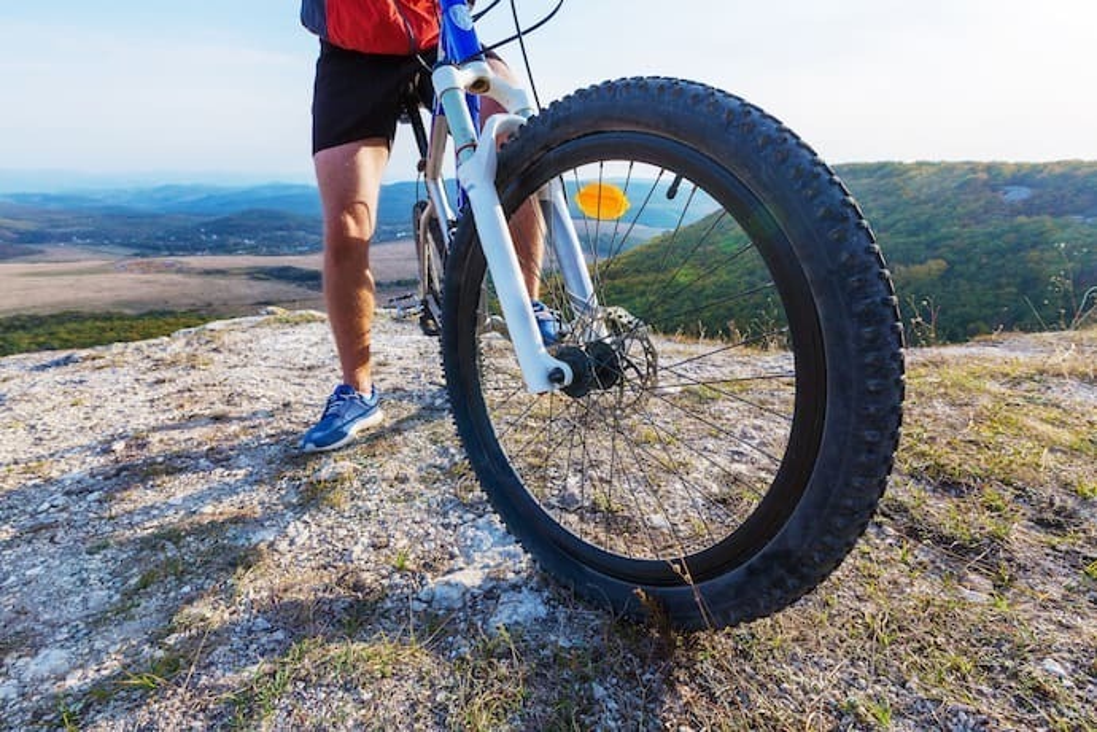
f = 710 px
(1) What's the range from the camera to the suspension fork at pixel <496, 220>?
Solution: 39.6 in.
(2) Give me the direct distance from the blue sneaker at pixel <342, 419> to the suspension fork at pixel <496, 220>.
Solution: 25.9 in.
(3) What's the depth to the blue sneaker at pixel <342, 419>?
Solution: 57.7 in.
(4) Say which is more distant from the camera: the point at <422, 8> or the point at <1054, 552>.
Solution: The point at <422, 8>.
